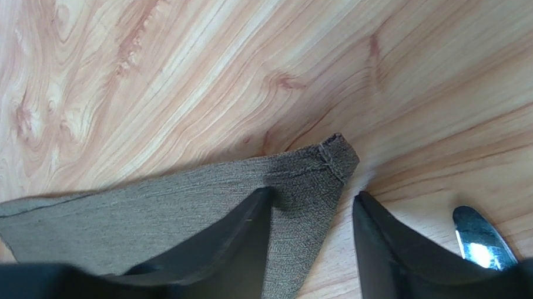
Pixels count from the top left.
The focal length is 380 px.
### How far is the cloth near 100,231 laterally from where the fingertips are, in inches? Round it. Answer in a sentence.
Measured sideways from the fingers, the position of the cloth near 100,231 is 6 inches to the left.

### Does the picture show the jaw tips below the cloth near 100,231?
No.

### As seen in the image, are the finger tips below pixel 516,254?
No.

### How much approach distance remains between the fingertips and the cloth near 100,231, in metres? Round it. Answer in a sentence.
The axial distance from the jaws to the cloth near 100,231 is 0.05 metres.

